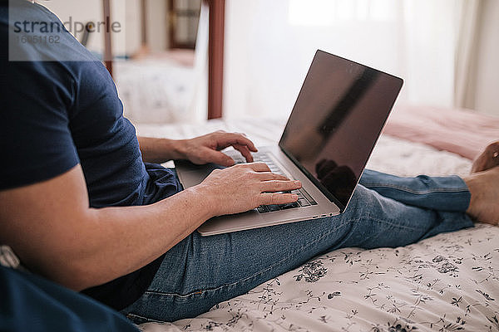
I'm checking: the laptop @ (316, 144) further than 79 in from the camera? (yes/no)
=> no
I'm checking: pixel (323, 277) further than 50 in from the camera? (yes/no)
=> no
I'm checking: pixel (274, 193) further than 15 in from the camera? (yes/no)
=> yes
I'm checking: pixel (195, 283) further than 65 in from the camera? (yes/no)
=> no
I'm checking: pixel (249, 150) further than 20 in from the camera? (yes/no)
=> yes
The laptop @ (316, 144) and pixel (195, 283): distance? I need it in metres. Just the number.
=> 0.324
